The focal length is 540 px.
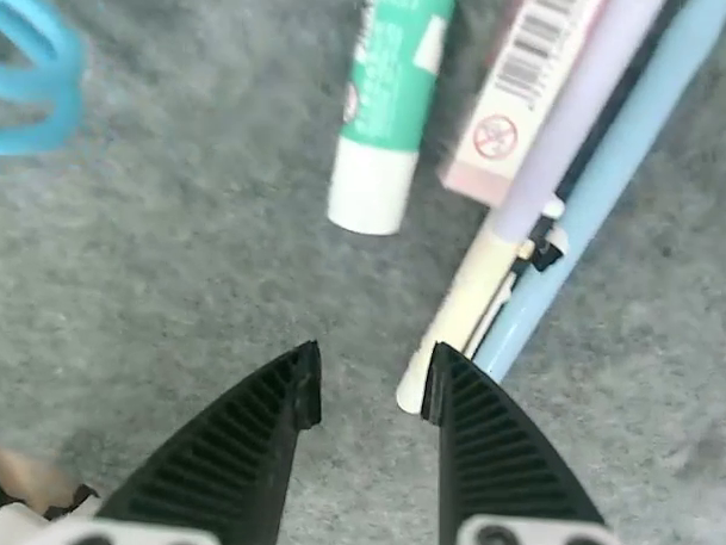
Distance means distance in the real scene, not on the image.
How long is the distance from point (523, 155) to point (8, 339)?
16.8 centimetres

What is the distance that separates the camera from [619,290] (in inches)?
6.42

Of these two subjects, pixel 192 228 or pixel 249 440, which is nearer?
pixel 249 440

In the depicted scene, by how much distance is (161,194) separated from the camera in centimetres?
15.5

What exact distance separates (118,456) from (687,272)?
0.650 ft

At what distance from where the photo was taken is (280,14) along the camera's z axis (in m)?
0.135

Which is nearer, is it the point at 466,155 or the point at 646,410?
the point at 466,155

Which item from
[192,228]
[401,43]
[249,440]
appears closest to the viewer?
[249,440]

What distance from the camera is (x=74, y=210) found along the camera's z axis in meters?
0.157

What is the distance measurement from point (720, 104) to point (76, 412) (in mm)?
218

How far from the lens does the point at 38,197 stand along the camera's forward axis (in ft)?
0.512

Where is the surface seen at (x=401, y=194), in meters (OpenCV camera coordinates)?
(0.010, -0.020, 0.138)

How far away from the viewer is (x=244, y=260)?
0.531 ft

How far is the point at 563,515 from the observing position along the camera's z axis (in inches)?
3.17

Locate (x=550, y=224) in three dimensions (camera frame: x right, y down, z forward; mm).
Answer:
(52, -13, 150)

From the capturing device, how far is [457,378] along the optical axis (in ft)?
0.376

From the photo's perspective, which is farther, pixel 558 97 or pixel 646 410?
pixel 646 410

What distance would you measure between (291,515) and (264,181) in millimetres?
130

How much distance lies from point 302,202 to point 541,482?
0.098 metres

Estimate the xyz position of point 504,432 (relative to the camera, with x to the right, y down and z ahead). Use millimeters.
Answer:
(26, 29, 98)

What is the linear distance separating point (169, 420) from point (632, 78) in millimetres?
176

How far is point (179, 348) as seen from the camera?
0.175 meters

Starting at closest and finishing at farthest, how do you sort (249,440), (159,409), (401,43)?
1. (249,440)
2. (401,43)
3. (159,409)
